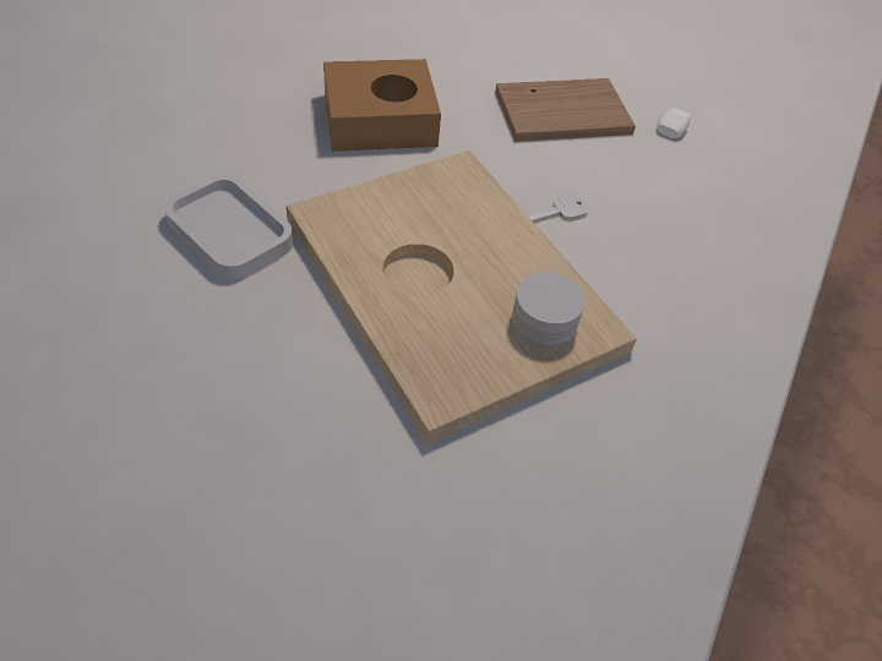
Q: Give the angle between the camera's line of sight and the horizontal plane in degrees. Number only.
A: 51
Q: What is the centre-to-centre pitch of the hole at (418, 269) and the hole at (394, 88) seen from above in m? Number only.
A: 0.181
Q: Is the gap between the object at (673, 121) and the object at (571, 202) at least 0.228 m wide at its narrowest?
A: No
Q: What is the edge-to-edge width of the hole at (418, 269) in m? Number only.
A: 0.048
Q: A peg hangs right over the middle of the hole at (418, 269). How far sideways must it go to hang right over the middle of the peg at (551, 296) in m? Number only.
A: 0.091
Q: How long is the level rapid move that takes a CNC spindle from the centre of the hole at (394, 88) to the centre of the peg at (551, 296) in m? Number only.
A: 0.243
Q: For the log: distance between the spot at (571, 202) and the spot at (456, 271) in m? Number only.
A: 0.126
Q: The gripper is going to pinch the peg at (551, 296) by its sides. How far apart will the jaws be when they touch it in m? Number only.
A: 0.043
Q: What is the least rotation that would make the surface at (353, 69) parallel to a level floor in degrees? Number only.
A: 0
